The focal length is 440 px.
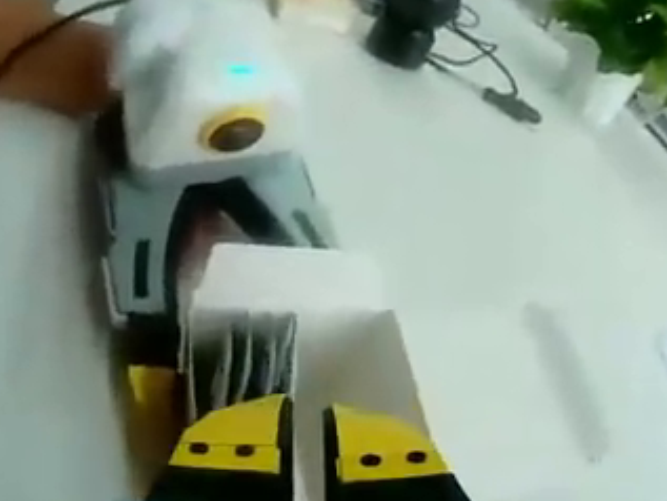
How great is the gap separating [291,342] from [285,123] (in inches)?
3.40

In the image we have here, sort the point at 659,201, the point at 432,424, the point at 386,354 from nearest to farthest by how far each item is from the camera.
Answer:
the point at 432,424 < the point at 386,354 < the point at 659,201

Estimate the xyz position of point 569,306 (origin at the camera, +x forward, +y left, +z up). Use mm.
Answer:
(334, -195, -52)

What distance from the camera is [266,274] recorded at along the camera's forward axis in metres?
0.152

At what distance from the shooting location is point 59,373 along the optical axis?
0.174 metres

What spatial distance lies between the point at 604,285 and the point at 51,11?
528 mm

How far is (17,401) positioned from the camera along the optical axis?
0.157 m

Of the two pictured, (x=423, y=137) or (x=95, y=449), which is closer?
(x=95, y=449)

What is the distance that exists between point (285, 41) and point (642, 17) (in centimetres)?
56.7

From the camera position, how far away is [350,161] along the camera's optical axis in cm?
35.3

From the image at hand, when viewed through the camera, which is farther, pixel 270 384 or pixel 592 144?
pixel 592 144

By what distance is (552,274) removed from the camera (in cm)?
35.2

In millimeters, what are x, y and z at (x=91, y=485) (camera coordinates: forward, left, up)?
(150, 100, -104)

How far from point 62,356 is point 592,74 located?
2.705 ft

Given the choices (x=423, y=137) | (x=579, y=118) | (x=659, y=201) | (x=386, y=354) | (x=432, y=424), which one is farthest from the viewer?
(x=579, y=118)

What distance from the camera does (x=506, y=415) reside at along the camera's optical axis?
0.155m

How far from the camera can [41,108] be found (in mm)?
266

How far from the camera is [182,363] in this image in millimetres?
164

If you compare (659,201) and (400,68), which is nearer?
(400,68)

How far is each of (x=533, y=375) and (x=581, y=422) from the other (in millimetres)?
33

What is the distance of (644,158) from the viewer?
0.699m

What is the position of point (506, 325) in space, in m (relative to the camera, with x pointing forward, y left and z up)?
(0.185, -0.076, -0.035)

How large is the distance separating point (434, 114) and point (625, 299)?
284mm
